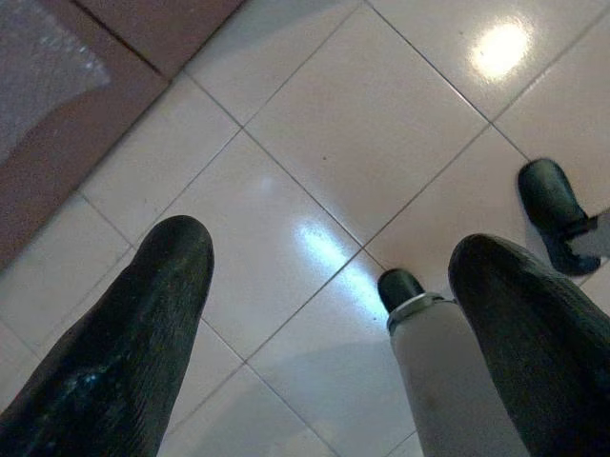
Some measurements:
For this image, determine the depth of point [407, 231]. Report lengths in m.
0.639 m

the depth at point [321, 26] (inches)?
24.3 in

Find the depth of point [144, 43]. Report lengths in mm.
518 mm

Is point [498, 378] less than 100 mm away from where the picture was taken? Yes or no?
Yes

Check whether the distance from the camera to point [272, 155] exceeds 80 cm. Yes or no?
No

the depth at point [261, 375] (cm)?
69.1 cm

